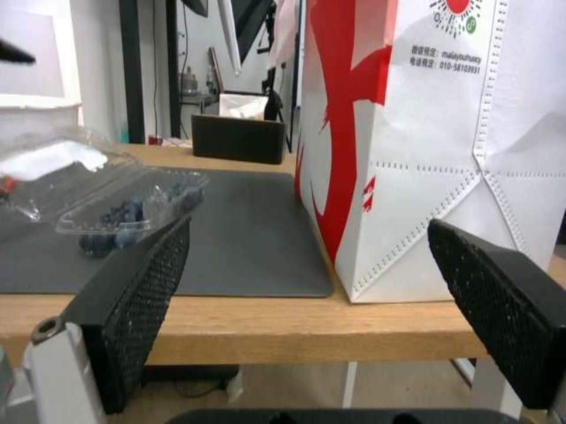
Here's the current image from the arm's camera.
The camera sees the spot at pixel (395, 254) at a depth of 9.0 inches.
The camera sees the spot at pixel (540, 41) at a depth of 8.1 inches.
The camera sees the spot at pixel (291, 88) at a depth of 96.8 inches.
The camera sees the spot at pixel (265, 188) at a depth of 20.8 inches.
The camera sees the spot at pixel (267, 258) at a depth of 11.9 inches.
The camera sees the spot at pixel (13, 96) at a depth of 22.8 inches.
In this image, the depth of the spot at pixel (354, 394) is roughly 47.8 inches.
